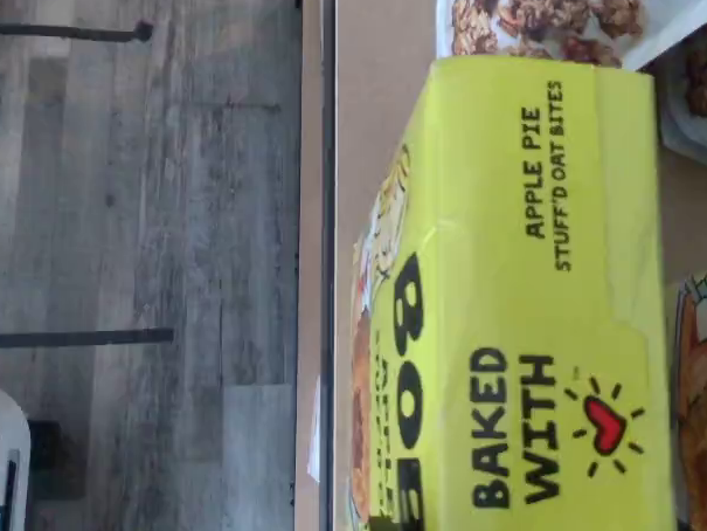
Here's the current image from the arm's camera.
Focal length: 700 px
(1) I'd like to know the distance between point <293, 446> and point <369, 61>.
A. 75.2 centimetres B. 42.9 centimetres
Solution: A
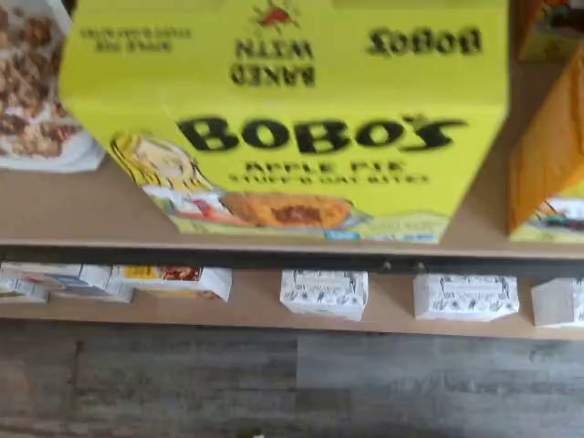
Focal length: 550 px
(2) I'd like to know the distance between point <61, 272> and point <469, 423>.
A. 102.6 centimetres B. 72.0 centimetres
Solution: B
